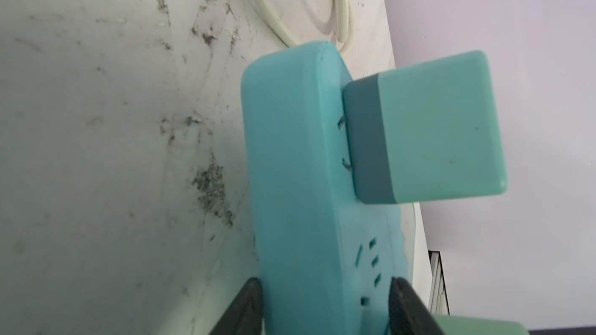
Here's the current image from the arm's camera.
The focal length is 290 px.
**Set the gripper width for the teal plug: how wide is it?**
4.4 cm

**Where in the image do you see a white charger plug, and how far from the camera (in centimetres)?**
No white charger plug in view, so I can't say.

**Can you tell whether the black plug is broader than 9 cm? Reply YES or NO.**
There isn't a black plug in this view.

